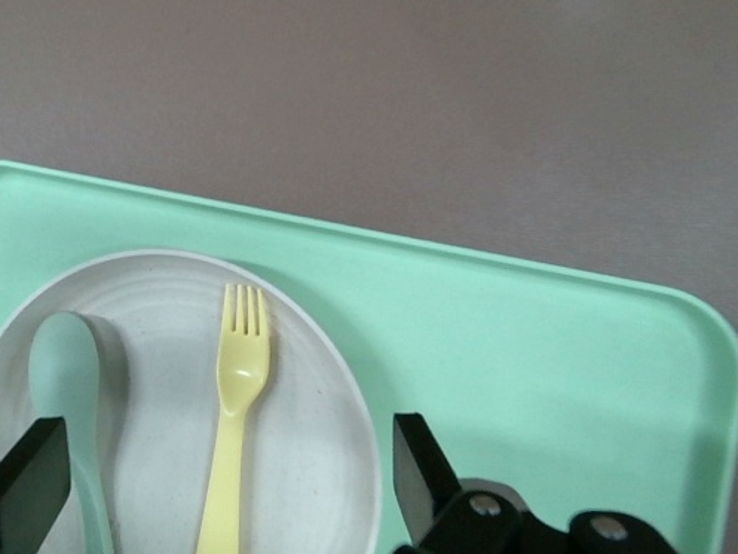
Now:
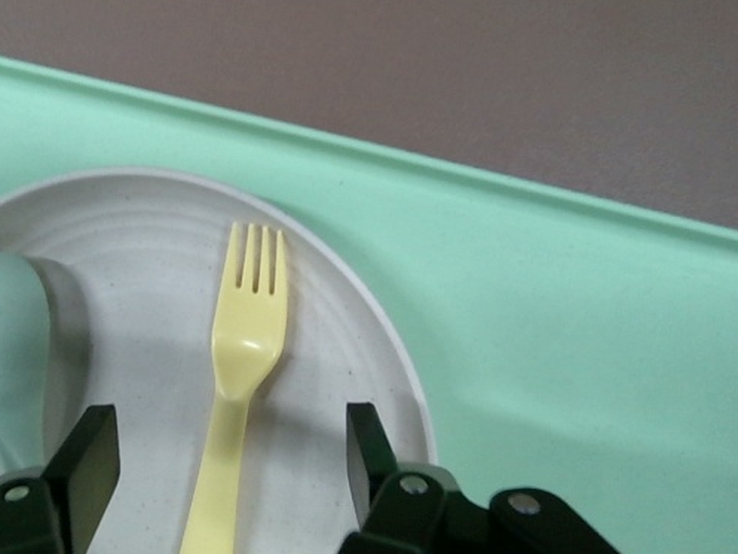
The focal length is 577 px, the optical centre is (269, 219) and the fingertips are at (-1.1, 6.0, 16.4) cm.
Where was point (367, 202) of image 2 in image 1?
[326, 263]
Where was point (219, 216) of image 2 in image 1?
[216, 279]
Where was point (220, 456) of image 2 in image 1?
[225, 459]
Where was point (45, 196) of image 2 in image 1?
[91, 272]
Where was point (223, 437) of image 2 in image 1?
[227, 444]
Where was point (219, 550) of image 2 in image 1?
[228, 532]
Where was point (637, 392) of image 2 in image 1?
[538, 398]
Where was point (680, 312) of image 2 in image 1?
[567, 335]
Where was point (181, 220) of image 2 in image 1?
[190, 283]
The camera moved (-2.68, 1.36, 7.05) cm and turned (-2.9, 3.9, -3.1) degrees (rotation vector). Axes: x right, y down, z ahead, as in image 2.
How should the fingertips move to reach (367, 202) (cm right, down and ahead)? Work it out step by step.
Same point in image 1: (326, 263)
Lens distortion: small
Without the rotation = (326, 263) rotated by (2.9, -3.9, 3.1) degrees = (285, 236)
Disparity in x = 285 − 367 = -82 px
Pixels from centre = 285 − 269 = 16 px
Depth = (focal length × move right − pixels from centre × move ahead) / disparity = (577 × (-2.68) − 16 × 7.05) / (-82) = (-1546.36 − 112.8) / (-82) = -1659.16 / (-82) = 20.2 cm
Right of the camera = (x − centre x) × depth / focal length = (367 − 269) × 20.2 / 577 = 3.4 cm
Down from the camera = (y − centre y) × depth / focal length = (202 − 219) × 20.2 / 577 = -0.6 cm
From the fingertips = (right, down, depth) − fingertips = (3.4, -0.6, 20.2) − (-1.1, 6.0, 16.4) = (4.5, -6.6, 3.8) cm
Between the fingers? no
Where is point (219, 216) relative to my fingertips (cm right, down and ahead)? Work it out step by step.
Same point in image 1: (216, 279)
Lens distortion: small
Without the rotation = (216, 279) rotated by (2.9, -3.9, 3.1) degrees = (174, 246)
Disparity in x = 174 − 219 = -45 px
Pixels from centre = 174 − 269 = -95 px
Depth = (focal length × move right − pixels from centre × move ahead) / disparity = (577 × (-2.68) − (-95) × 7.05) / (-45) = (-1546.36 − (-669.75)) / (-45) = -876.61 / (-45) = 19.5 cm
Right of the camera = (x − centre x) × depth / focal length = (219 − 269) × 19.5 / 577 = -1.7 cm
Down from the camera = (y − centre y) × depth / focal length = (216 − 219) × 19.5 / 577 = -0.1 cm
From the fingertips = (right, down, depth) − fingertips = (-1.7, -0.1, 19.5) − (-1.1, 6.0, 16.4) = (-0.6, -6.1, 3.1) cm
Between the fingers? no
